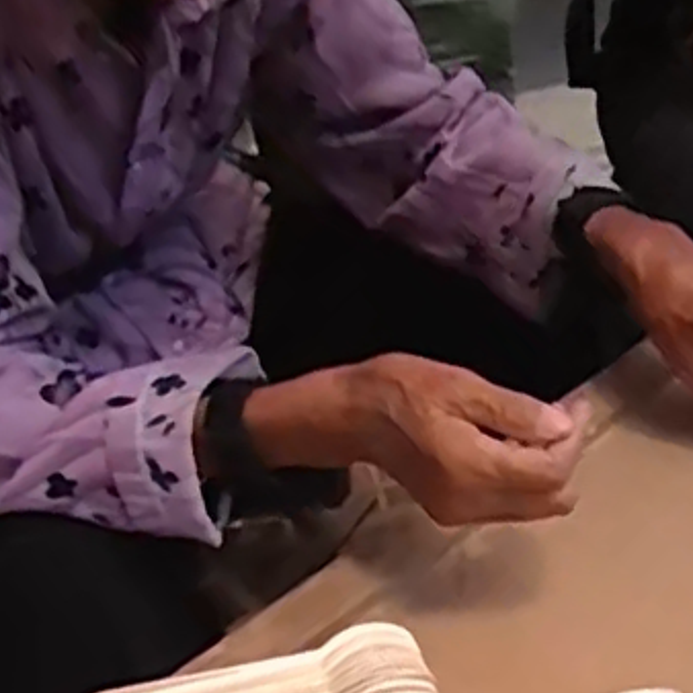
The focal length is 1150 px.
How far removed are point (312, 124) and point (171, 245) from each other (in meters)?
0.184

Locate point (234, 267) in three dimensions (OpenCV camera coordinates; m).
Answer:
(-0.090, -0.064, 0.946)

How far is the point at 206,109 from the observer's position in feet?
2.526

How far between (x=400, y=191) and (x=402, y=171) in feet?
0.051

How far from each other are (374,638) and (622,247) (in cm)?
27.2

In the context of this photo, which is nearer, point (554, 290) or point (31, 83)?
point (31, 83)

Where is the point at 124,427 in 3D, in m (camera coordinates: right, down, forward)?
(-0.111, 0.041, 0.591)

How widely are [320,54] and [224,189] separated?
0.258 meters

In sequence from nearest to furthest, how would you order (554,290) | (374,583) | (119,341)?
(374,583) → (554,290) → (119,341)

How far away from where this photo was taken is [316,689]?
53.2cm

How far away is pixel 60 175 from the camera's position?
0.723 meters

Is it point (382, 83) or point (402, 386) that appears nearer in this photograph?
point (402, 386)

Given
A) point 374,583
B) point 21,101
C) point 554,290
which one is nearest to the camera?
point 374,583

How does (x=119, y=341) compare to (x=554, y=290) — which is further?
(x=119, y=341)

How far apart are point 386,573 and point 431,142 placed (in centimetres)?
32.3

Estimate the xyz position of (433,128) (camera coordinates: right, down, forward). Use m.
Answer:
(0.061, -0.151, 0.801)

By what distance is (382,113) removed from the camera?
79.2 centimetres

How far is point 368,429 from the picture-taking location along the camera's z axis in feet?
1.817

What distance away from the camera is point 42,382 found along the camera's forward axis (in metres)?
0.628

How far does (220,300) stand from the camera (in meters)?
0.896

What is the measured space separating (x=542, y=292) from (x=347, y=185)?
166 mm

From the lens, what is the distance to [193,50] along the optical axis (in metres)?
0.720

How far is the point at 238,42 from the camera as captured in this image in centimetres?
73.9
